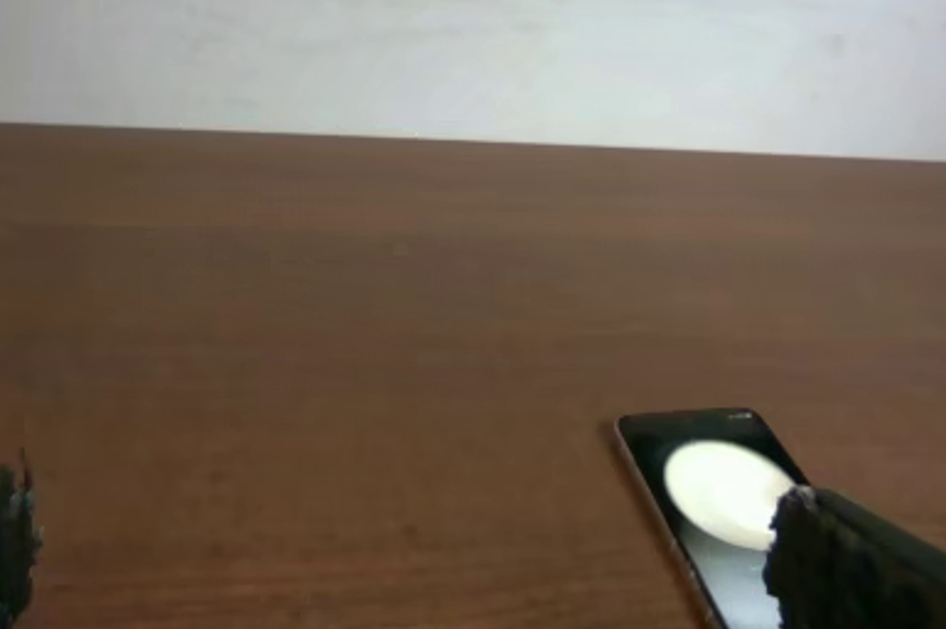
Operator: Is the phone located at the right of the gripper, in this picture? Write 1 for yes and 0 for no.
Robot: 1
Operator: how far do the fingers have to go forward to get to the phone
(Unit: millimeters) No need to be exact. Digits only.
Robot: 143
